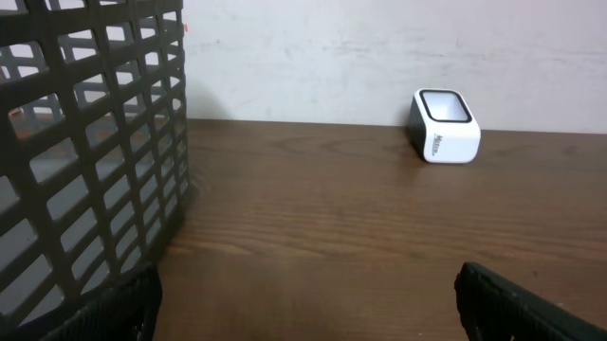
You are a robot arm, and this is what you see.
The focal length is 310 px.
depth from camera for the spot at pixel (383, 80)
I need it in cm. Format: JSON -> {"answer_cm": 57.5}
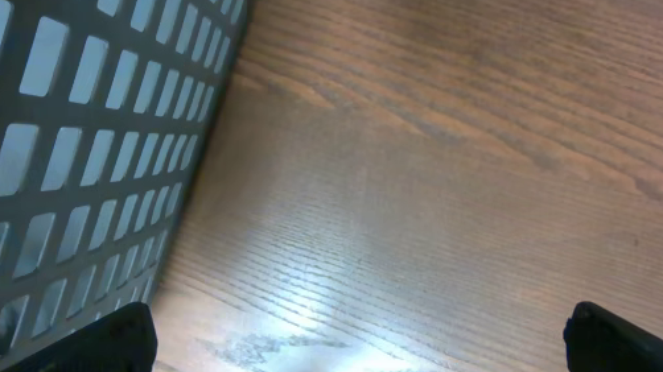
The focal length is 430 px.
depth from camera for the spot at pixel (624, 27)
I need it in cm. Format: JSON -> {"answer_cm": 31.4}
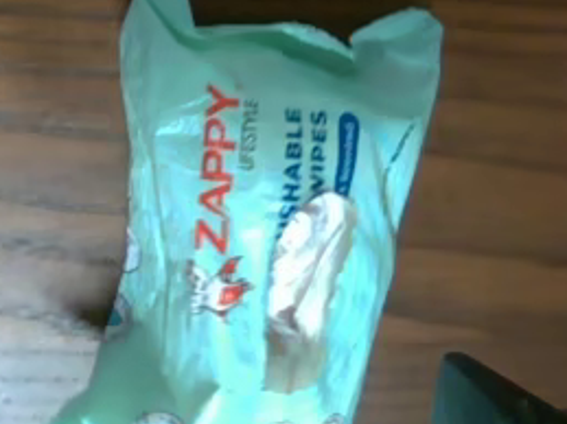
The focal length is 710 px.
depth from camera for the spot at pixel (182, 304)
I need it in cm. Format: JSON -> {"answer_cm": 14.4}
